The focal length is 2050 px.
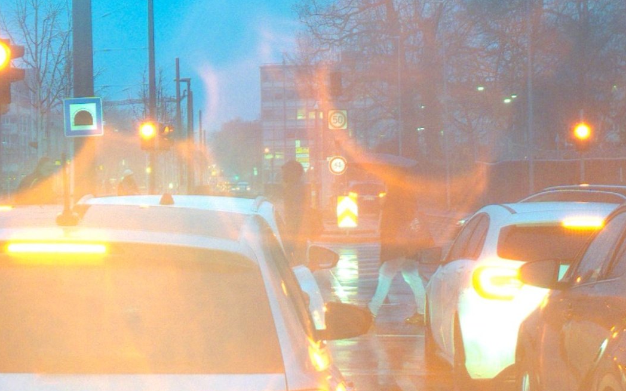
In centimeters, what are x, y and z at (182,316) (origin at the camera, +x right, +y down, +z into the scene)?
(-33, 31, 519)

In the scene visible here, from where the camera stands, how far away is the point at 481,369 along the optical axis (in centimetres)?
1382

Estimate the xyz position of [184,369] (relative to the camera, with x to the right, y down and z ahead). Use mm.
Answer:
(-324, 437, 5158)

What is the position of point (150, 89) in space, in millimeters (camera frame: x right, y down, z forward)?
(-2530, -1634, 31815)

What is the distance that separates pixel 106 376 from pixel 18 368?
0.22 m

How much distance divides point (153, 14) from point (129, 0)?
42 centimetres

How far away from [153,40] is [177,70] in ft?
1.90

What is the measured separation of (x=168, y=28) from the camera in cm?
3178

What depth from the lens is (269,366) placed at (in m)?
5.18

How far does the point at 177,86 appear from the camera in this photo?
31774 millimetres

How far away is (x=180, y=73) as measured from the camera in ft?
105

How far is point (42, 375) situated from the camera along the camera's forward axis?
5151 millimetres

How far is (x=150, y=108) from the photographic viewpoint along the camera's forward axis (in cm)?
3186

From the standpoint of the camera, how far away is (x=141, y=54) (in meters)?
31.8

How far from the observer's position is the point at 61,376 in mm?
5190
